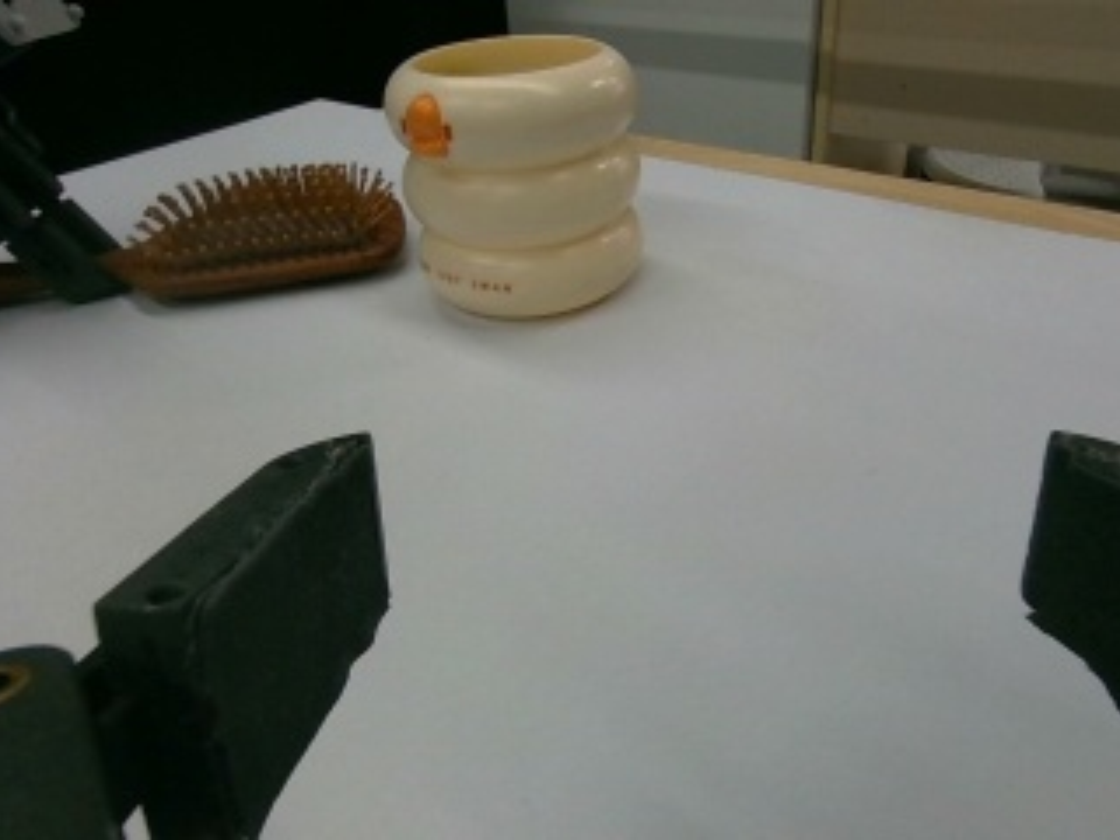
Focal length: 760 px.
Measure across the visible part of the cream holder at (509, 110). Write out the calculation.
True size ≈ 9.7 cm
Edge pixels: (404, 182), (638, 170)
Size in the image = sqrt((638 - 404)^2 + (182 - 170)^2) = 234 px
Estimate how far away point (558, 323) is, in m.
0.330
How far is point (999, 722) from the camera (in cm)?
17.3
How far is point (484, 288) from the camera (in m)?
0.316
